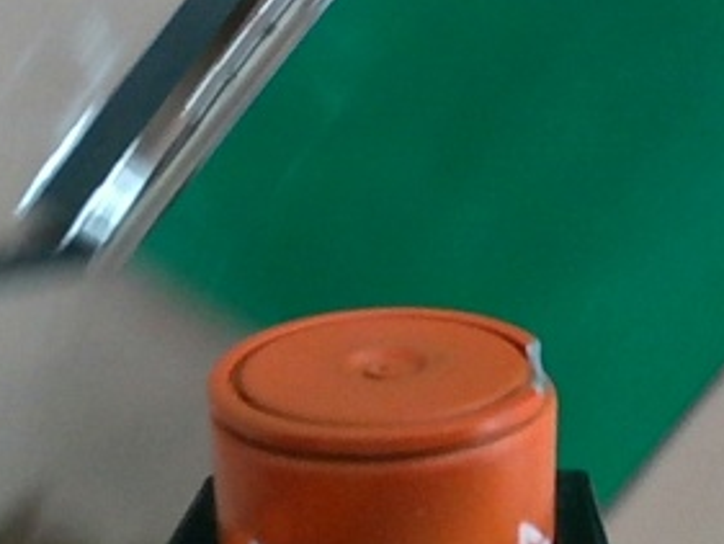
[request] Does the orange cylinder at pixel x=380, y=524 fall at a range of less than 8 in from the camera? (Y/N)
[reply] Y
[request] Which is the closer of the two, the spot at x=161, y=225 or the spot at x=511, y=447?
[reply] spot at x=511, y=447
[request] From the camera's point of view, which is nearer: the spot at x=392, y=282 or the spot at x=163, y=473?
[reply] spot at x=392, y=282
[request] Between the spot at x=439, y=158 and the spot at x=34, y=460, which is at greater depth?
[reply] spot at x=34, y=460
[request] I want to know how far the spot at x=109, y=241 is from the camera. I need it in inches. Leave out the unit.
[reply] 9.7
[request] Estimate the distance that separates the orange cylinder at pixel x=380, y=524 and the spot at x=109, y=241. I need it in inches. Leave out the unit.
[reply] 5.9
